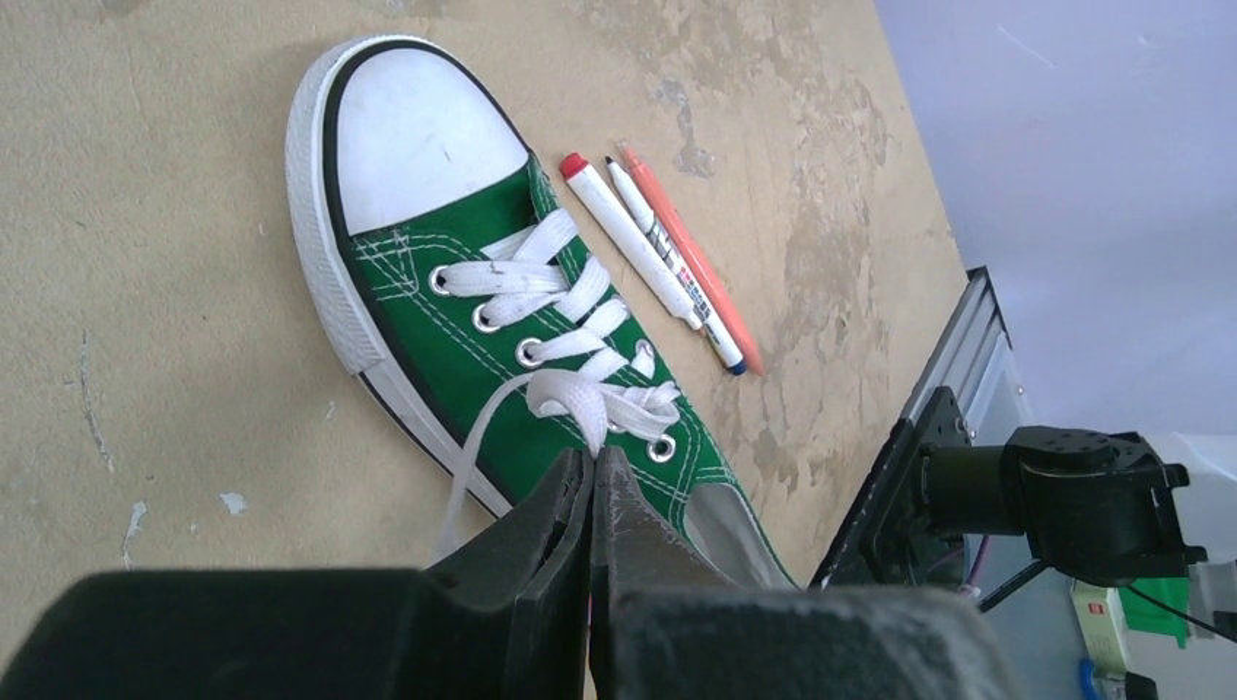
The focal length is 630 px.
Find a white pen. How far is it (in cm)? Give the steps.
Position in the image: (651, 226)
Edge pixels: (607, 156), (742, 373)
Span in pixels = √((742 − 607)² + (373 − 156)²) = 256 px
True span ≈ 13.0 cm
Depth = focal length × true span / span in pixels = 630 × 13.0 / 256 = 32.0 cm
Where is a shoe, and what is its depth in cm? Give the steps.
Position in the image: (474, 312)
Edge pixels: (396, 421), (610, 286)
Span in pixels = √((610 − 396)² + (421 − 286)²) = 253 px
True span ≈ 8.0 cm
Depth = focal length × true span / span in pixels = 630 × 8.0 / 253 = 19.9 cm
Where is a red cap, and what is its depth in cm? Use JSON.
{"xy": [574, 164], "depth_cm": 27.1}
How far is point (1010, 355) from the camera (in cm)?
67.1
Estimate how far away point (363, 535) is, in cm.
19.9
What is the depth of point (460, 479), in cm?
21.0
